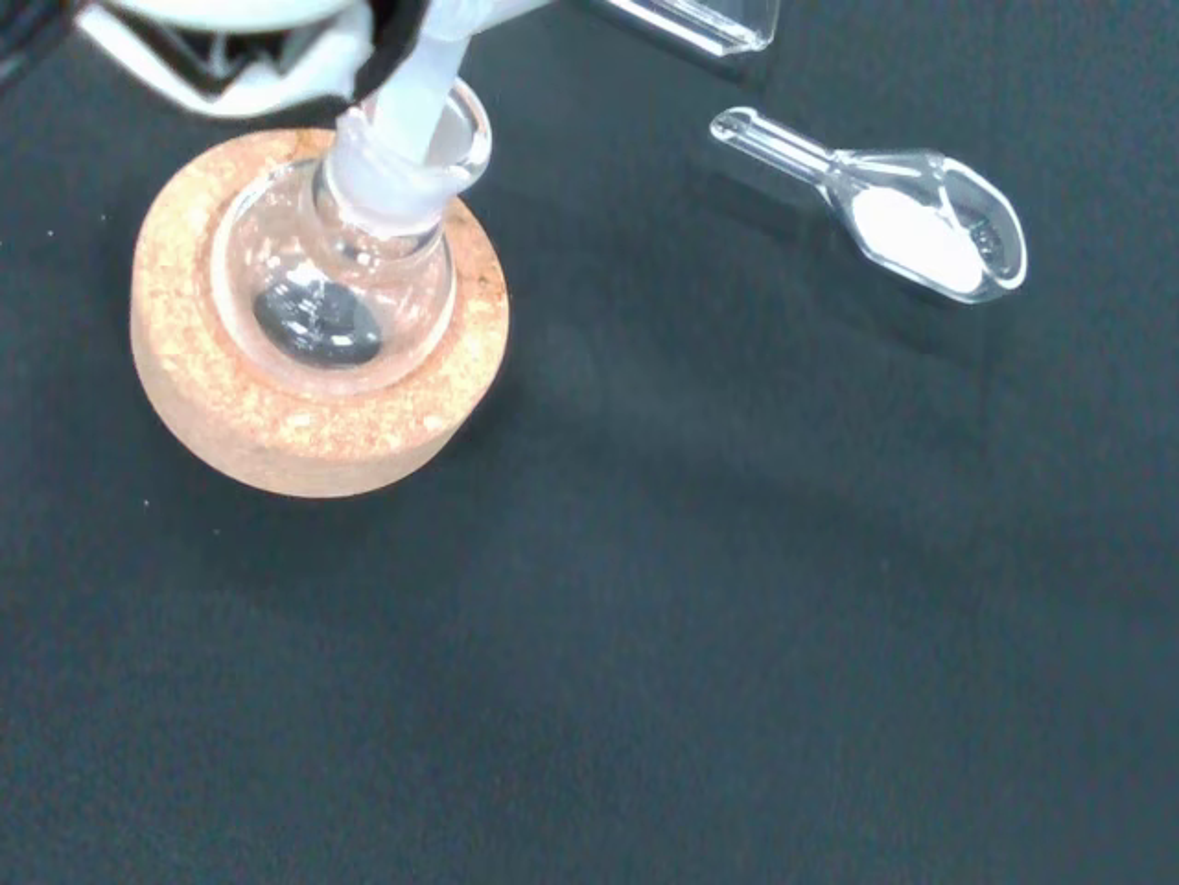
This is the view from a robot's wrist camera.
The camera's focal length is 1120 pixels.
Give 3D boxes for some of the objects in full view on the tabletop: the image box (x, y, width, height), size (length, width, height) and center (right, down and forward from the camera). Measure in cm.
clear glass container: [212, 81, 280, 315]; [4.8, 3.4, 9.5]; [-5.1, -3.4, 22.4] cm
glass weighing funnel: [711, 107, 317, 197]; [10.4, 3.0, 2.3]; [8.5, -7.4, 34.0] cm

